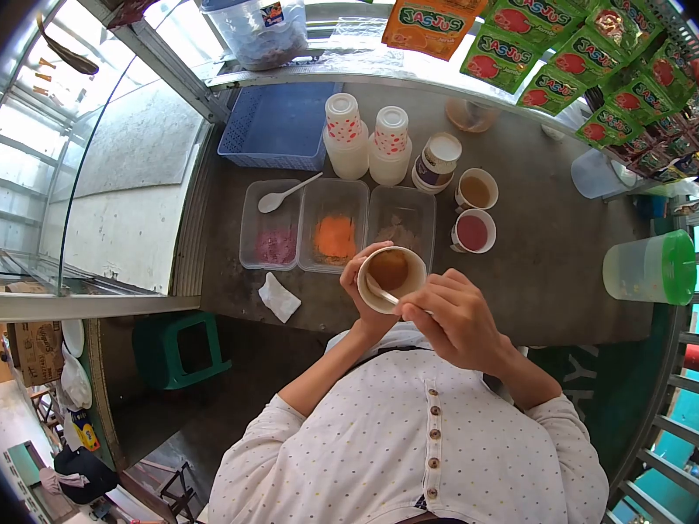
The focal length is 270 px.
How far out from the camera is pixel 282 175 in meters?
0.536

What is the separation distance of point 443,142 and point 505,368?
12.88 inches

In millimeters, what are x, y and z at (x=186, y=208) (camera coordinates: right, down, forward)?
(-310, -103, 434)

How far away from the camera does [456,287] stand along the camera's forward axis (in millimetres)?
223

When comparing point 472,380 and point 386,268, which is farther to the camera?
point 386,268

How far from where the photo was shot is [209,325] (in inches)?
47.32

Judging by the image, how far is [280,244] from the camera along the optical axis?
50.7cm

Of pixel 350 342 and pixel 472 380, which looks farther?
pixel 350 342

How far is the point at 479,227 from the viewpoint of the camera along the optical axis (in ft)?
1.440

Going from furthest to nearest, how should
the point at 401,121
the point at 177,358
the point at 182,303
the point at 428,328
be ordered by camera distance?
the point at 177,358, the point at 182,303, the point at 401,121, the point at 428,328

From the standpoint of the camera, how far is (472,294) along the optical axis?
21.4 centimetres

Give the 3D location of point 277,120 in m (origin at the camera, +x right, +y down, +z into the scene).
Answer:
(-0.163, -0.315, 0.525)

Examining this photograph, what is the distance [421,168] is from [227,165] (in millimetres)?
410

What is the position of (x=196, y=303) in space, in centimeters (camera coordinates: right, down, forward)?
(-32.4, 8.4, 49.6)

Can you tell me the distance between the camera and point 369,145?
0.403m

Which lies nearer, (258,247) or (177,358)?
(258,247)

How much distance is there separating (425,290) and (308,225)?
1.109ft

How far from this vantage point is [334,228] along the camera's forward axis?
507mm

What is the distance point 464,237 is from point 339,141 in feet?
0.868

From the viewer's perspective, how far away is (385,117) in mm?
330

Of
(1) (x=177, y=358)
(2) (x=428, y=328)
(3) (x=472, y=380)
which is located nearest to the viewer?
(2) (x=428, y=328)

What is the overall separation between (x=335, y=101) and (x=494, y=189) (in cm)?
29.8

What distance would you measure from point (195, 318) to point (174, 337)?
164 mm
